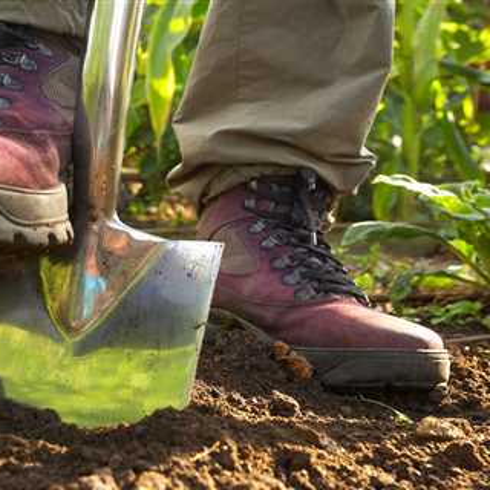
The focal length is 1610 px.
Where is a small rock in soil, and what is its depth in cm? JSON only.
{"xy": [438, 429], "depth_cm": 118.1}
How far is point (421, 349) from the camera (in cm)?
132.8
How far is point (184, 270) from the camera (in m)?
1.163
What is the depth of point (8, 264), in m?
1.179
